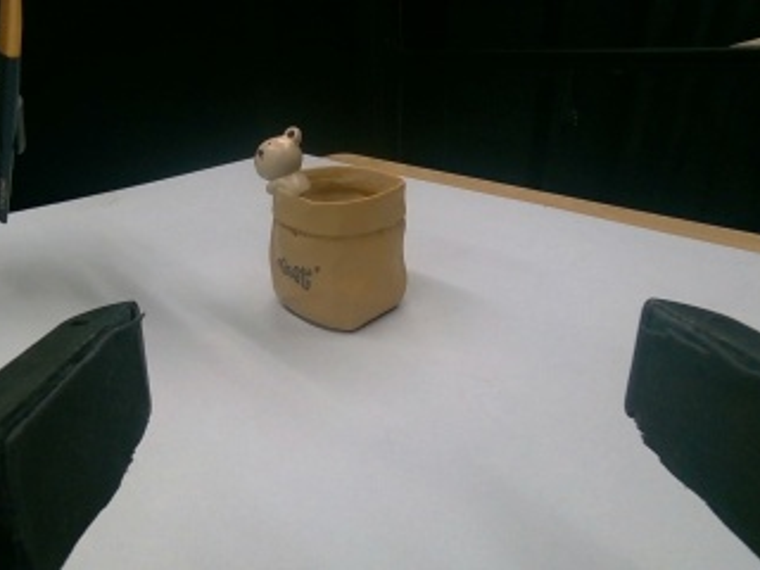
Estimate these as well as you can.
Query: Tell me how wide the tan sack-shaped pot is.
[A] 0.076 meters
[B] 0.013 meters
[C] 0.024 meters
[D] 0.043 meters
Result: A
